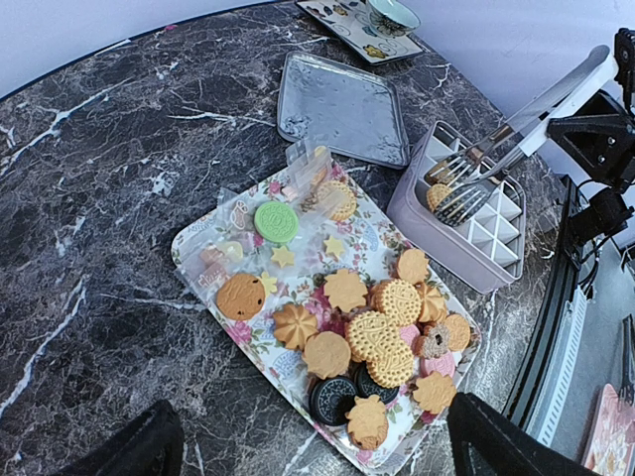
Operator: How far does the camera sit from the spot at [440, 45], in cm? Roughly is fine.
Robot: 73cm
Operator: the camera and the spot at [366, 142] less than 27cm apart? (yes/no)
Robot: no
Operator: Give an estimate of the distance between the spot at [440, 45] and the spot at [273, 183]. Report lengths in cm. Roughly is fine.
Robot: 70cm
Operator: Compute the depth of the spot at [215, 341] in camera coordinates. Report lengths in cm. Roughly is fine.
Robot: 27cm
